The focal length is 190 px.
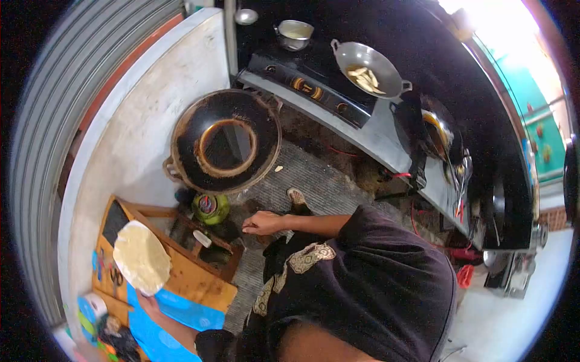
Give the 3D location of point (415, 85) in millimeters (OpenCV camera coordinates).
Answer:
(816, -653, 936)

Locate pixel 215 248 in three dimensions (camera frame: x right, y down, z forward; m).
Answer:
(-0.500, 0.418, 1.037)

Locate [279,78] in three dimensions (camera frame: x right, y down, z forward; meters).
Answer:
(-0.079, -0.518, 0.828)

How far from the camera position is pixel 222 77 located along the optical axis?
0.823 m

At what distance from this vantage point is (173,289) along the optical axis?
0.435 m

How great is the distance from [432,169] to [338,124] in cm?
75.2

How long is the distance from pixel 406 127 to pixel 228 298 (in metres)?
1.299

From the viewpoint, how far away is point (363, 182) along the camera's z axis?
1.569 meters

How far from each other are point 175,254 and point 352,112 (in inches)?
38.08

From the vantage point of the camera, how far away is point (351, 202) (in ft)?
4.884

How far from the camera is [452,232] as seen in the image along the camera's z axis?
60.73 inches

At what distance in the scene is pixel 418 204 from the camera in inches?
62.39

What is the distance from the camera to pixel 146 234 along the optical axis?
0.423 metres

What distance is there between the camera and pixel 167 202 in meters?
0.895

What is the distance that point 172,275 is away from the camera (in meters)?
0.448
